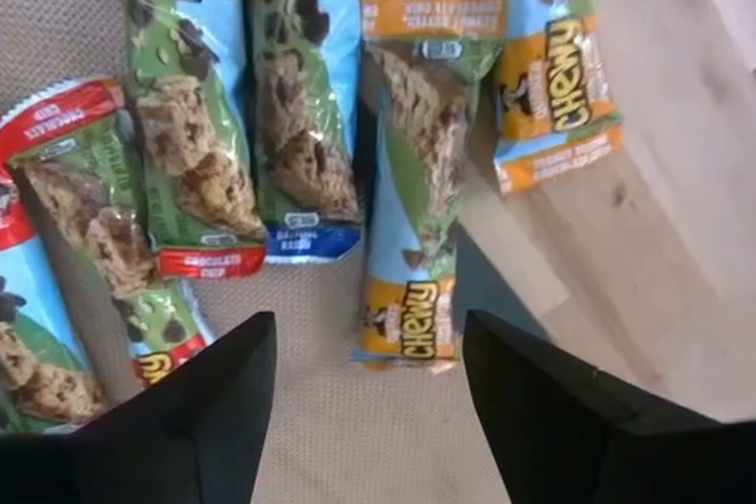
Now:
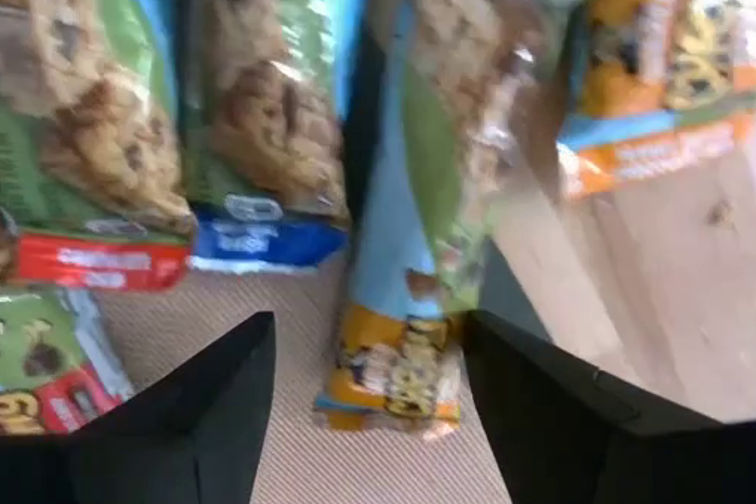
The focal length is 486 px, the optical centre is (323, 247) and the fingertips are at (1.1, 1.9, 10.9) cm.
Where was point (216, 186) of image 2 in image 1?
[278, 208]
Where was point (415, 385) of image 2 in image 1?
[420, 332]
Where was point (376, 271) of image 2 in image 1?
[383, 253]
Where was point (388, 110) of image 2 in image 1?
[380, 151]
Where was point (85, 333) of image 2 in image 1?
[195, 314]
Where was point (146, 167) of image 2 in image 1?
[236, 199]
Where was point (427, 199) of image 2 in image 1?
[409, 203]
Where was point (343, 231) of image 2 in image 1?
[359, 229]
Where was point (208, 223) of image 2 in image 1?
[274, 233]
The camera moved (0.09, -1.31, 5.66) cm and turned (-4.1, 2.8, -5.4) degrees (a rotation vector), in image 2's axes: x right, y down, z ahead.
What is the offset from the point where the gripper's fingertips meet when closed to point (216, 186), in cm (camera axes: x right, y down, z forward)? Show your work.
Match in image 1: (278, 208)
Lens distortion: small
With the camera's turn undone = (278, 208) rotated by (4.1, -2.8, 5.4) degrees = (259, 167)
Shift in x = 259 - 216 = 43 px
Pixels from centre = 259 - 323 = -64 px
Depth = (focal length × move right - pixels from centre × move ahead) / shift = (486 × 0.09 - (-64) × 5.66) / 43 = (43.74 - (-362.24)) / 43 = 405.98 / 43 = 9.4 cm
Right of the camera = (x - centre x) × depth / focal length = (216 - 323) × 9.4 / 486 = -2.1 cm
Down from the camera = (y - centre y) × depth / focal length = (186 - 247) × 9.4 / 486 = -1.2 cm
From the fingertips = (right, down, depth) - fingertips = (-2.1, -1.2, 9.4) - (1.1, 1.9, 10.9) = (-3.2, -3.1, -1.5) cm
Would closing now pinch that exact spot? no
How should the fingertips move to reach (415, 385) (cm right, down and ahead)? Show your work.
Match in image 1: (420, 332)
Lens distortion: small
With the camera's turn undone = (420, 332) rotated by (4.1, -2.8, 5.4) degrees = (388, 303)
Shift in y = 303 - 385 = -82 px
Pixels from centre = 303 - 247 = 56 px
Depth = (focal length × move down - pixels from centre × move ahead) / shift = (486 × (-1.31) - 56 × 5.66) / (-82) = (-636.66 - 316.96) / (-82) = -953.62 / (-82) = 11.6 cm
Right of the camera = (x - centre x) × depth / focal length = (415 - 323) × 11.6 / 486 = 2.2 cm
Down from the camera = (y - centre y) × depth / focal length = (385 - 247) × 11.6 / 486 = 3.3 cm
From the fingertips = (right, down, depth) - fingertips = (2.2, 3.3, 11.6) - (1.1, 1.9, 10.9) = (1.1, 1.4, 0.7) cm
Would closing now pinch that exact spot? maybe
